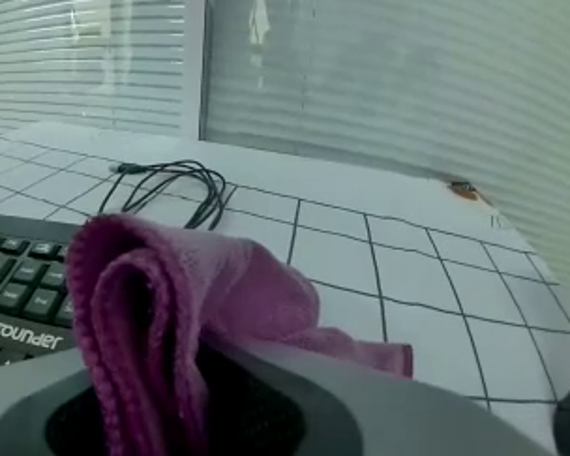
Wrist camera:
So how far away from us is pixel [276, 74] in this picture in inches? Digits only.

15.5

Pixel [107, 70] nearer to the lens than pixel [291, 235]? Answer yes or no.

No

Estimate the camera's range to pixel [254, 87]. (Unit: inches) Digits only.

15.9

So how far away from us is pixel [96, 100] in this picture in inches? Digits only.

15.7

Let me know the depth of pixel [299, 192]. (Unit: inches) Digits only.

12.5

